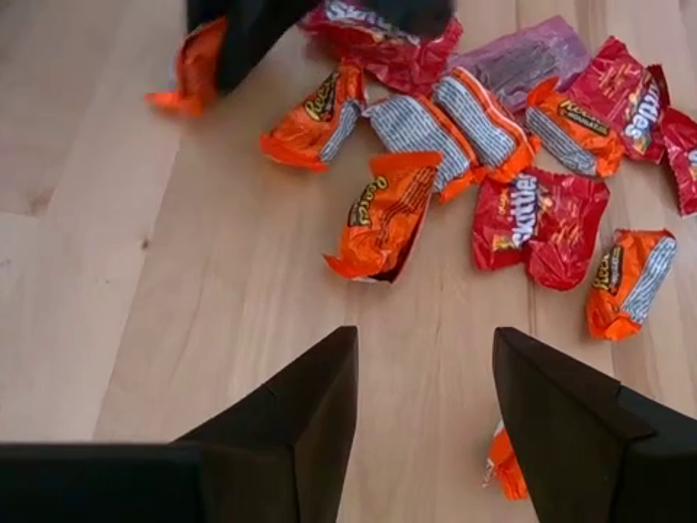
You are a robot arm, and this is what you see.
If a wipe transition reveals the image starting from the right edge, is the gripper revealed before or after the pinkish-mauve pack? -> after
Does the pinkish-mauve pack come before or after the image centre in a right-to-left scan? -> before
